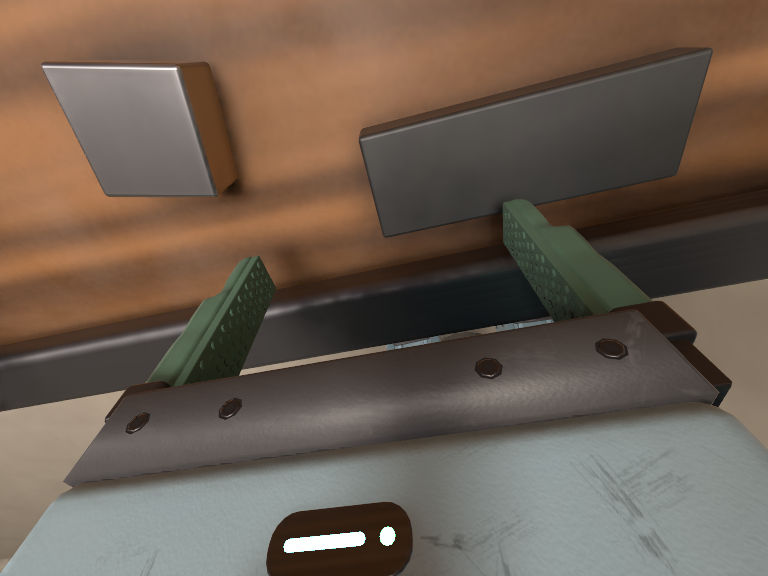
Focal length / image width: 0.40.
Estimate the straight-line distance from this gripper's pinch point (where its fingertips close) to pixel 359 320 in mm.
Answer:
58

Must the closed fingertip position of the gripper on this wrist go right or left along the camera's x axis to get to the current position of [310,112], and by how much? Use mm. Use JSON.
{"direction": "left", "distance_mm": 32}

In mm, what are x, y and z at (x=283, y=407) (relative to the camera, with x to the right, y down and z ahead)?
(-19, 23, 62)

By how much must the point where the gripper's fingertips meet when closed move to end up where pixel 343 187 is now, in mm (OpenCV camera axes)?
(-20, -35, 21)

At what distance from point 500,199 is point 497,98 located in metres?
0.04

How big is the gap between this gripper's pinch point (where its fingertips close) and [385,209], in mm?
21

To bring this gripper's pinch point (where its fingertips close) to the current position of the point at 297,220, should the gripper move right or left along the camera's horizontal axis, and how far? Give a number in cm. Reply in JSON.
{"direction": "left", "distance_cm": 4.7}

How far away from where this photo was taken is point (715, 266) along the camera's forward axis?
0.17 metres

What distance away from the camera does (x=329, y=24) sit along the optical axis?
0.13 metres

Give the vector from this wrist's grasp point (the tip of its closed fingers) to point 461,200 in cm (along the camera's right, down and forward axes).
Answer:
(3.9, -2.4, 0.5)

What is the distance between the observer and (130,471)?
0.192ft

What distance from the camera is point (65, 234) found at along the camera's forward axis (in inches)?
7.32

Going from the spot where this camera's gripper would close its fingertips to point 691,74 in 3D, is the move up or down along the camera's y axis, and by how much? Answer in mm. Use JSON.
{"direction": "up", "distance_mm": 65}

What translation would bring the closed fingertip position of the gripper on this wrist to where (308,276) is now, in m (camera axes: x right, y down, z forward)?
(-0.046, 0.011, 0.054)

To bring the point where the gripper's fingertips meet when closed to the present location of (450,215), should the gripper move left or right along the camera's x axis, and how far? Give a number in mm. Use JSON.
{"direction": "right", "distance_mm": 34}

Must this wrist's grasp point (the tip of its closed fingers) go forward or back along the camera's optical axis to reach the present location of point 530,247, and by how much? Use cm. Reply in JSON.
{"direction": "back", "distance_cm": 3.9}

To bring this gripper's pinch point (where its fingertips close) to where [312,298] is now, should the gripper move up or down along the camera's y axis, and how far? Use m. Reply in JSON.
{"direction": "down", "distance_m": 0.024}

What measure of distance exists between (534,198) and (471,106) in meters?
0.05

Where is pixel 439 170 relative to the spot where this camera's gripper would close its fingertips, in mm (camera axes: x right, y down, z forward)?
(27, -35, -3)

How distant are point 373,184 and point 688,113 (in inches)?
5.29
